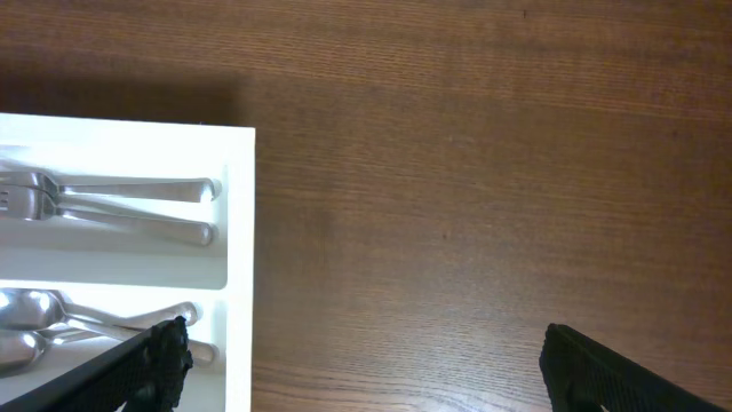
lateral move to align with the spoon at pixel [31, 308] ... 27.1 cm left.
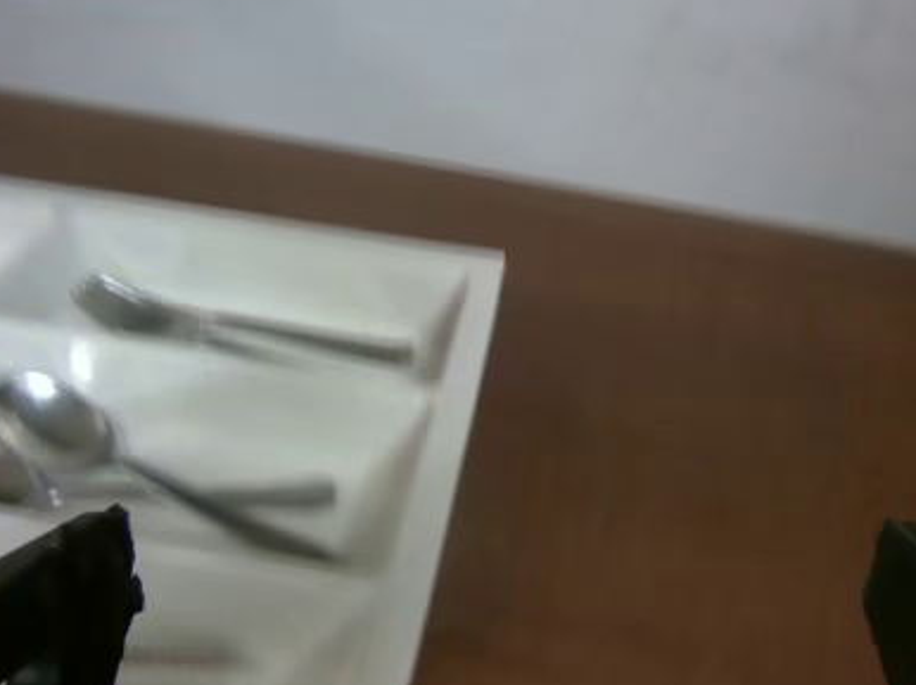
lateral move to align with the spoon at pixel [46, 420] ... 22.2 cm left.
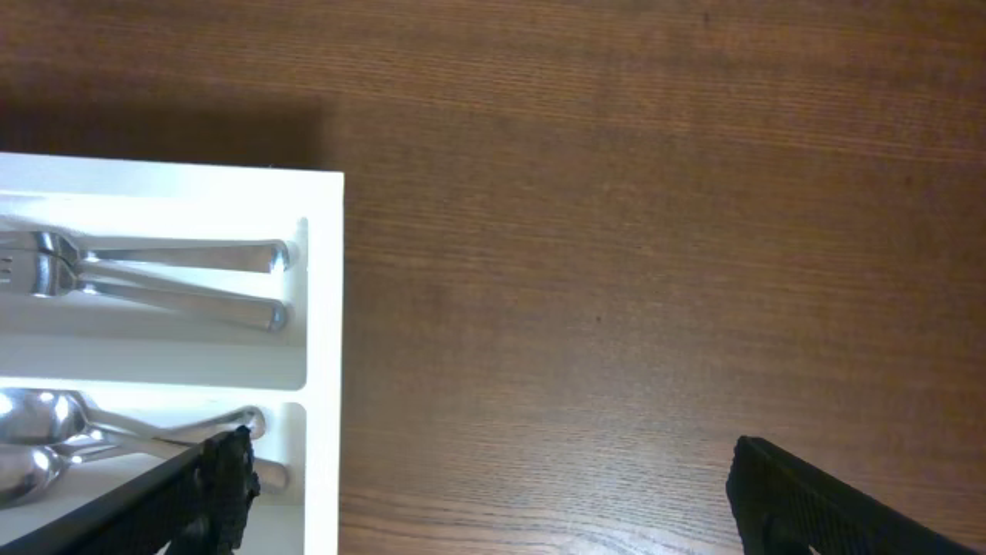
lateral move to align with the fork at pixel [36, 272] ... 27.2 cm left.
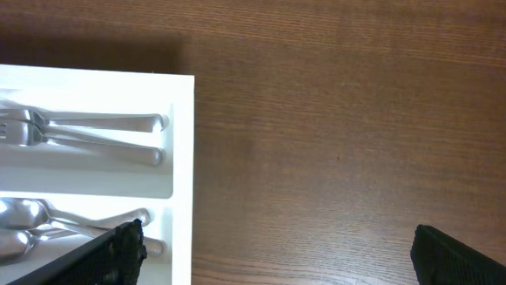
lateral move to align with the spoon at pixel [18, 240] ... 27.9 cm left.
